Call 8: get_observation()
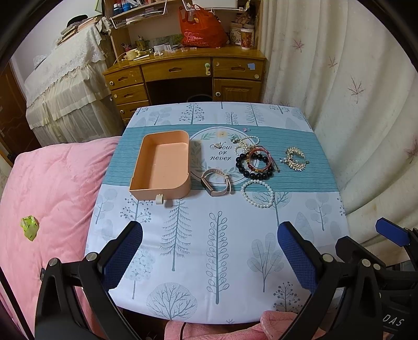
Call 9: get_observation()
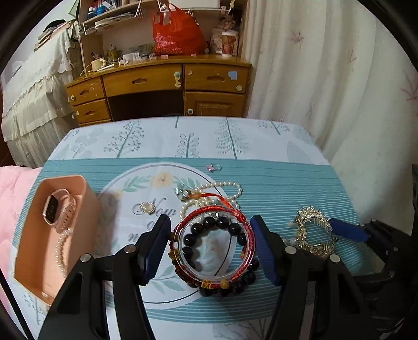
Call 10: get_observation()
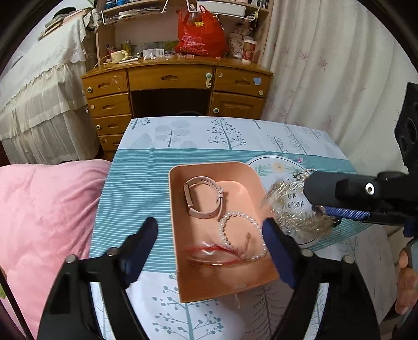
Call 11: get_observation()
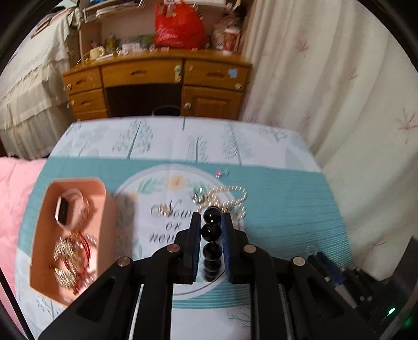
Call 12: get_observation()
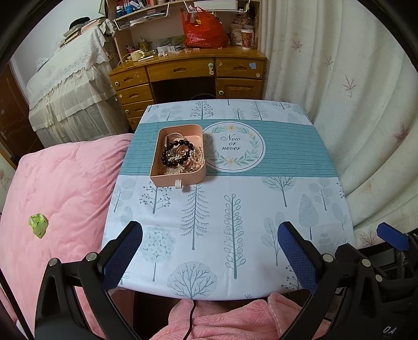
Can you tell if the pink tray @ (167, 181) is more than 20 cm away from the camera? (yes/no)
yes
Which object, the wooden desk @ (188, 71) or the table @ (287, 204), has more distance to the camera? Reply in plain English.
The more distant is the wooden desk.
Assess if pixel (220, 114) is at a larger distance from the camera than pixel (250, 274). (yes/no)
yes
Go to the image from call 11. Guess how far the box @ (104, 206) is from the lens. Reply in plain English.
It's roughly 16.5 cm from the lens.
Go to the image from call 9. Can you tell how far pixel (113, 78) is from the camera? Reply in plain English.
66.7 cm from the camera.
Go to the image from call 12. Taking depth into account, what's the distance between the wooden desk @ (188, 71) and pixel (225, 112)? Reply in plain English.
The distance is about 66.6 cm.
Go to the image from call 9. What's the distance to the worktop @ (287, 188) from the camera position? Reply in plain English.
It's about 22.6 cm away.
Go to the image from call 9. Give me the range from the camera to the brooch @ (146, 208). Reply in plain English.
It's 19.5 cm away.
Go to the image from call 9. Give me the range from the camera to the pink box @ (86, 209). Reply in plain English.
Roughly 15.1 cm from the viewpoint.
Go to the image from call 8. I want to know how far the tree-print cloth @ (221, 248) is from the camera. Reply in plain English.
It's 29.3 cm away.
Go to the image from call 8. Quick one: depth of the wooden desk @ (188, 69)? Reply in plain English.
That's 89.0 cm.
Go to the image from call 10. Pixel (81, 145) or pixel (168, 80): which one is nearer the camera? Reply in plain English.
I'd say pixel (168, 80).
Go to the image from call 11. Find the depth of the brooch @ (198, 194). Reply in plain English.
Close to 24.1 cm.
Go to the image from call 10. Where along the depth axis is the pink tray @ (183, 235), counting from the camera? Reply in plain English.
It's roughly 19.8 cm from the lens.
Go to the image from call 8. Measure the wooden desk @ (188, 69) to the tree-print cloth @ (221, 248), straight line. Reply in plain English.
Just about 105.0 cm.
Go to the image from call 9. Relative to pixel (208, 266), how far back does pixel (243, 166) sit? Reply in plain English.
It's 9.8 cm farther away.
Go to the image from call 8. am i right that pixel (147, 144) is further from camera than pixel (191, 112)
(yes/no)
no
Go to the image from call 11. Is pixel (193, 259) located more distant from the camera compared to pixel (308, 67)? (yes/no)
no
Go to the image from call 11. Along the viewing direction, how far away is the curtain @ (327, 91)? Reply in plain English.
Roughly 29.3 cm.
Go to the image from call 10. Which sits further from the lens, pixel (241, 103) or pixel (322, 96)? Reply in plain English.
Farther: pixel (241, 103)
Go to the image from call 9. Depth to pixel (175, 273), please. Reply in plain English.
Close to 14.6 cm.
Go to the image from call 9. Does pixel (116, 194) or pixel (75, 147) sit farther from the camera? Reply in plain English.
Pixel (75, 147), it's more distant.
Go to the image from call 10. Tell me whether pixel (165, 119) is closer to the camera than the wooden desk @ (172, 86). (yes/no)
yes
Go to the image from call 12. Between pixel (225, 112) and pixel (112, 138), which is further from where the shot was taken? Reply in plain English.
Farther: pixel (112, 138)
